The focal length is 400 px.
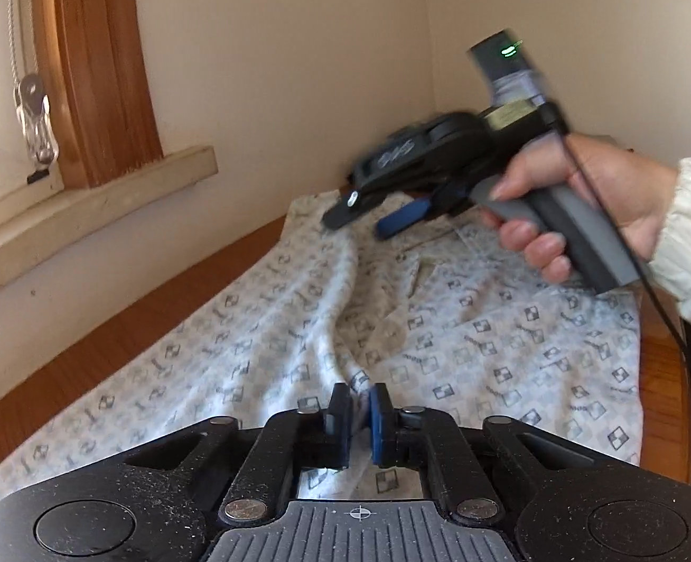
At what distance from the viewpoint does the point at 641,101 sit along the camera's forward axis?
1.552ft

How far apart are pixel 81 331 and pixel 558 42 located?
2.537ft

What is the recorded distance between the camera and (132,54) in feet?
0.793

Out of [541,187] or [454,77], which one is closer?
[541,187]

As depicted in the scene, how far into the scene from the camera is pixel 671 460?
12.3 cm

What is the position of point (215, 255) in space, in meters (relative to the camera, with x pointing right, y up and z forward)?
(-0.128, 0.026, 0.375)

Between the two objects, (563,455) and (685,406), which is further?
(685,406)

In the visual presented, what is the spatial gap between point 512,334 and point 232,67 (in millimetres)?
345

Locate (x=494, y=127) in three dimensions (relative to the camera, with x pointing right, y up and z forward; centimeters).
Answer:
(8.4, 8.8, 20.2)

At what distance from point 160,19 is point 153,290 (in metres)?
0.247

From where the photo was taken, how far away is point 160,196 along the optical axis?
0.922 ft

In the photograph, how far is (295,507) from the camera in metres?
0.059

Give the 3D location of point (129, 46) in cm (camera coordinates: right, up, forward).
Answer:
(-17.2, 18.6, 23.7)

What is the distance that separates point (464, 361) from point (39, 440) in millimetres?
244

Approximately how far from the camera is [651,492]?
1.93 inches

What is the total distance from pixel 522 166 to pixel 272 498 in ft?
0.672

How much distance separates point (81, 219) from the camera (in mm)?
230

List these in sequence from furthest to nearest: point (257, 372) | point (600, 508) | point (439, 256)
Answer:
point (439, 256) > point (257, 372) > point (600, 508)

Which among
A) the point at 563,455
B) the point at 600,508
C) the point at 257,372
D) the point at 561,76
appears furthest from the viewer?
the point at 561,76

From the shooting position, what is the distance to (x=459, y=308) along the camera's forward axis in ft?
0.766

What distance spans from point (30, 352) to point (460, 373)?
1.024 ft

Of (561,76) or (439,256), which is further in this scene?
(561,76)

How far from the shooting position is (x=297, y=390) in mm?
171
